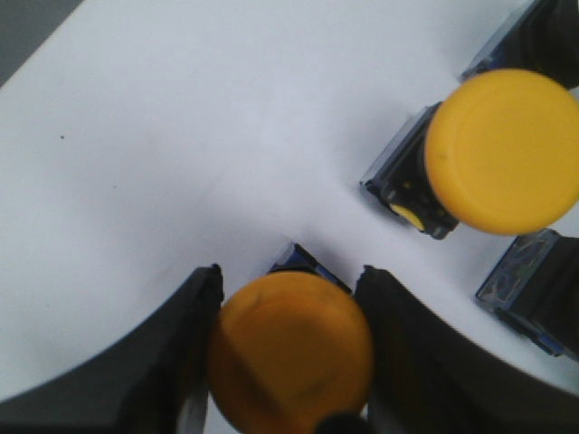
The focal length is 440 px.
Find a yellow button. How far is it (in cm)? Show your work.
Position in the image: (501, 151)
Endpoints: (502, 70), (502, 233)
Apparent size = 233 - 70 = 163 px
Physical size ~ 3.7 cm
Distance = focal length * physical size / apparent size = 440 * 3.7 / 163 = 10.0 cm
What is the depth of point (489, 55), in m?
0.159
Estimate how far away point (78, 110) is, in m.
0.172
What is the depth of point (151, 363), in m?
0.072
